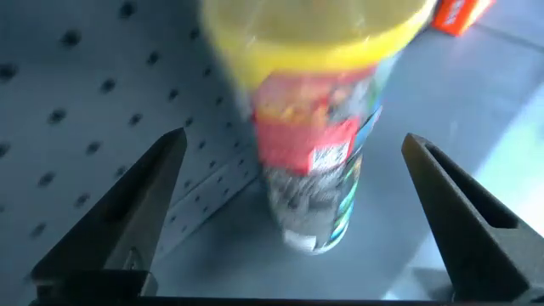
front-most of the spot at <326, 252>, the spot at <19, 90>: spot at <19, 90>
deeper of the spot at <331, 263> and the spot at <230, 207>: spot at <230, 207>
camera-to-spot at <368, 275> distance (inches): 8.7
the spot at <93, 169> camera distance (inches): 5.9
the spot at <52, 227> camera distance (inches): 6.0
